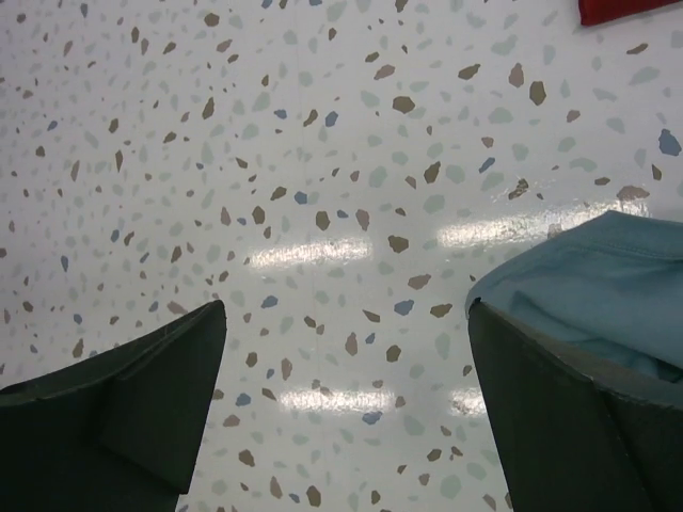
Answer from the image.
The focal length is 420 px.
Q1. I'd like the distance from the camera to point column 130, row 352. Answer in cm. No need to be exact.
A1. about 10 centimetres

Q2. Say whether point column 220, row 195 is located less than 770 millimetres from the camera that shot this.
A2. yes

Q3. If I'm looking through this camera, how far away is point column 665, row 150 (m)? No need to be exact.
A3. about 0.31 metres

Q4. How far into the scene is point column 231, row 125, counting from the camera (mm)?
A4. about 445 millimetres

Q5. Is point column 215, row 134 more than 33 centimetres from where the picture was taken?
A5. yes

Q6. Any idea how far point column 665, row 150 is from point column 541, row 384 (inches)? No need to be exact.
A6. about 12 inches

